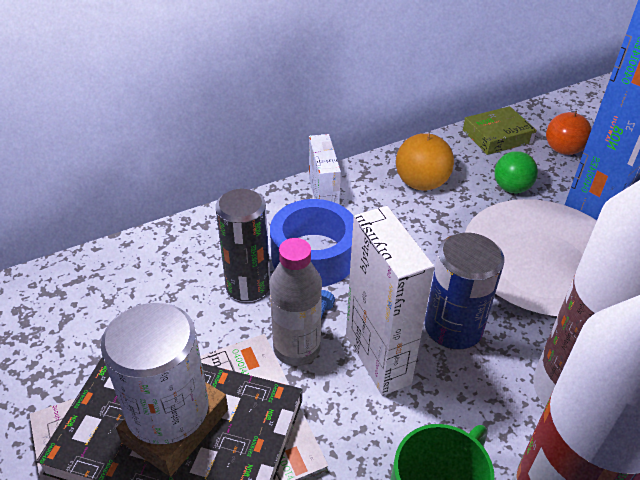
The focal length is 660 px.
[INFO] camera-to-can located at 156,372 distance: 19.8 inches.
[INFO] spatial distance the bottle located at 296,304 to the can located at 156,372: 6.9 inches.
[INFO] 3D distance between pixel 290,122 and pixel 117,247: 20.0 inches.
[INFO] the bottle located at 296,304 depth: 25.2 inches.
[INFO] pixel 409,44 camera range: 49.8 inches.
